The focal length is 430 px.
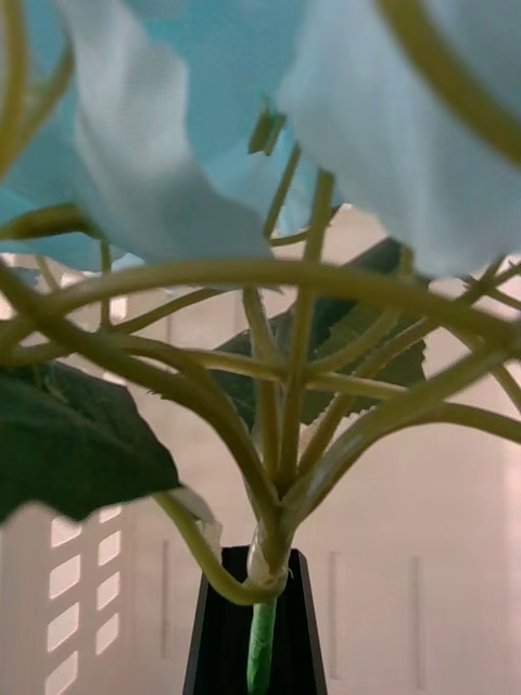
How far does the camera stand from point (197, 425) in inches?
11.00

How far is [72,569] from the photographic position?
0.227 meters

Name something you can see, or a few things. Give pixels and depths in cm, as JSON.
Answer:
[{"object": "white slotted basket wall", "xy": [88, 586], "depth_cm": 23.8}]

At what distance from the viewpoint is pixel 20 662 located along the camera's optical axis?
19.4cm

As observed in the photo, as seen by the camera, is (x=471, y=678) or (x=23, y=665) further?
(x=471, y=678)

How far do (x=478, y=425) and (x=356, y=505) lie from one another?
0.086 meters

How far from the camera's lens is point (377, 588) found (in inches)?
9.89

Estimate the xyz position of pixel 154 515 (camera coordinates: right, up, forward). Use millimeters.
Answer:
(-67, -109, 276)

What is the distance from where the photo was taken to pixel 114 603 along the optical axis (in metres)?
0.259

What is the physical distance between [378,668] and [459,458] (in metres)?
0.132

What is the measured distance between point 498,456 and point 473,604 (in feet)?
0.281

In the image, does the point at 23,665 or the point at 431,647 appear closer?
the point at 23,665

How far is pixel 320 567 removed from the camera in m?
0.258

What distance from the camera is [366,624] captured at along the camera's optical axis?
0.822 ft

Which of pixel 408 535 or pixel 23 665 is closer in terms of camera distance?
pixel 23 665

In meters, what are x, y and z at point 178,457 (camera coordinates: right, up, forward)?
(-0.052, -0.072, 0.279)

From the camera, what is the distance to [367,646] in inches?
9.81

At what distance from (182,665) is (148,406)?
162 millimetres
